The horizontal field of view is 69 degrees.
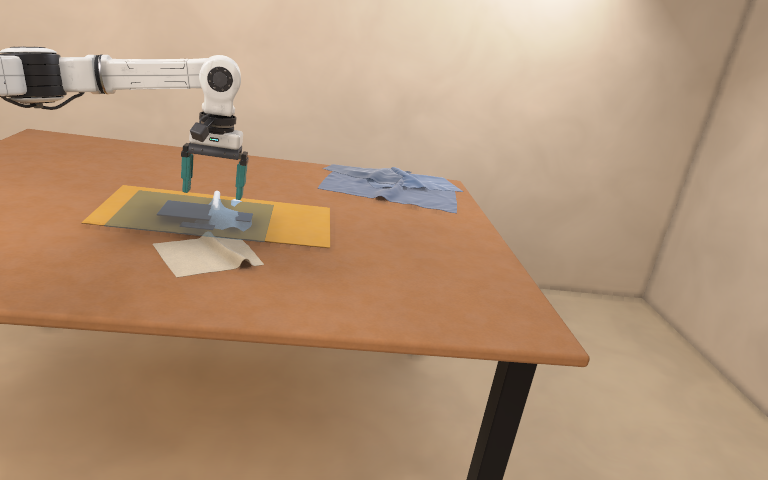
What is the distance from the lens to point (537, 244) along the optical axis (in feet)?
10.05

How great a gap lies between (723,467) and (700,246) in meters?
1.20

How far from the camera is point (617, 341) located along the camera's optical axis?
2741mm

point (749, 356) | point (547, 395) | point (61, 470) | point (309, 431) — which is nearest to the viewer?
point (61, 470)

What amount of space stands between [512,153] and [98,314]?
224.6 centimetres

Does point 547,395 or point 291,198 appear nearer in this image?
point 291,198

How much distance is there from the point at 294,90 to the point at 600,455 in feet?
6.50

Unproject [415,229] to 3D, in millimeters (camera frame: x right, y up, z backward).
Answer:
(93, 31, -1662)

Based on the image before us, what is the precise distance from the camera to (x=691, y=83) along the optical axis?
2.79 meters

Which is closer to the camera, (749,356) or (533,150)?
(749,356)

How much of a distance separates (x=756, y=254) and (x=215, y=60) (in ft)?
8.06

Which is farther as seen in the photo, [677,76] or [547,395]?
[677,76]

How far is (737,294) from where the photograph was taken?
8.400 ft

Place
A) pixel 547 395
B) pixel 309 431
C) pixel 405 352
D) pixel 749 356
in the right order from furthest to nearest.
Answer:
pixel 749 356, pixel 547 395, pixel 309 431, pixel 405 352

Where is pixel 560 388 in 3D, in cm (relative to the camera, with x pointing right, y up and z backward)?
(72.1, -60.7, -230.1)

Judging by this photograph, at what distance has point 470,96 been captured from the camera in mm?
2717

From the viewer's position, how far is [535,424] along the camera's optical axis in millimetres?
2065

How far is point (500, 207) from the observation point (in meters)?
2.96

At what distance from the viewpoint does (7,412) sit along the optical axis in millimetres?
1737

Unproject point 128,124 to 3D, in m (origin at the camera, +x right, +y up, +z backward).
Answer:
(-1.190, 0.538, -2.622)

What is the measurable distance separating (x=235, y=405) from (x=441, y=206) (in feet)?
3.20

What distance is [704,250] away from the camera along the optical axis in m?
2.80

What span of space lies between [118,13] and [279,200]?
1.40 metres
